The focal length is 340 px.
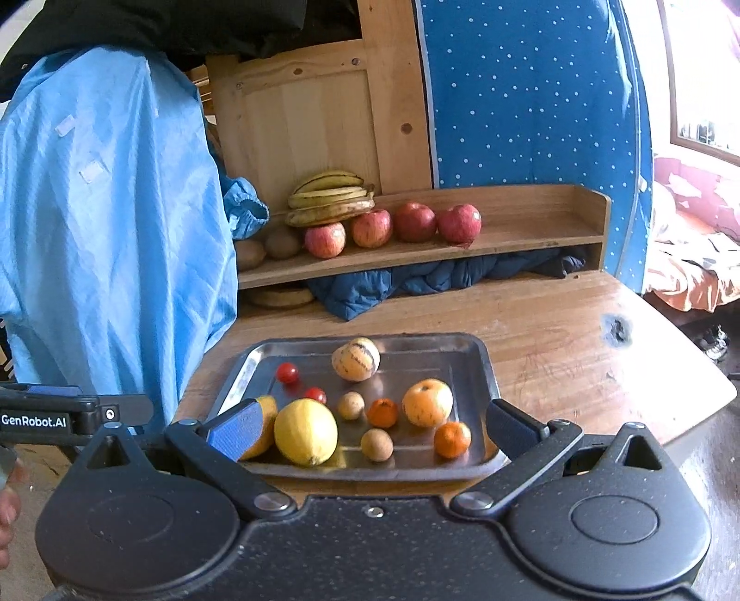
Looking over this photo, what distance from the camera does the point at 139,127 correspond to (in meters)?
0.307

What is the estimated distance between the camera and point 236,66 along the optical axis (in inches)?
16.49

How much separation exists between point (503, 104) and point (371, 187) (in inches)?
10.80

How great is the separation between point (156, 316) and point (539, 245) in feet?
1.845

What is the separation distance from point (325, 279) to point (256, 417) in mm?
414

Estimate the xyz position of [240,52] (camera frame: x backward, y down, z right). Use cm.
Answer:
(-36.6, -38.7, -19.3)

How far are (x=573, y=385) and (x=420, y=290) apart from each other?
0.273 meters

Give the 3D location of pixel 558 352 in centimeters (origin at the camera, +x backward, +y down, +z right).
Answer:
(-38.2, 3.9, 22.6)

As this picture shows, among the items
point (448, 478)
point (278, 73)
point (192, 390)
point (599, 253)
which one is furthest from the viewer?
point (599, 253)

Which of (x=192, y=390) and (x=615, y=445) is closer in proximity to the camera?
(x=615, y=445)

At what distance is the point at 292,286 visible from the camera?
54.1 centimetres

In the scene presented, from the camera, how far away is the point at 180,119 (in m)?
0.393

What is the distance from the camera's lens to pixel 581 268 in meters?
0.534

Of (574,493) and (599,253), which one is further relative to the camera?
(599,253)

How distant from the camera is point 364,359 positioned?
1.194ft

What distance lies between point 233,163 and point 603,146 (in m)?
0.672

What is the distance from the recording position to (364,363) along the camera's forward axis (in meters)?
0.364

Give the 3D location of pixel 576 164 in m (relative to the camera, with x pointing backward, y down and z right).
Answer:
(-0.533, -0.296, 0.387)

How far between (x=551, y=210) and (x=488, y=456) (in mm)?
505

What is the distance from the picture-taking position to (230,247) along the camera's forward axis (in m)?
0.471

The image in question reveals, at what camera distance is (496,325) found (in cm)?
44.7

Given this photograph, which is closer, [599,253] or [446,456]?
[446,456]

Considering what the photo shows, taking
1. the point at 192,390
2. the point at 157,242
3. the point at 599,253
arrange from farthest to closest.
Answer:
the point at 599,253
the point at 192,390
the point at 157,242
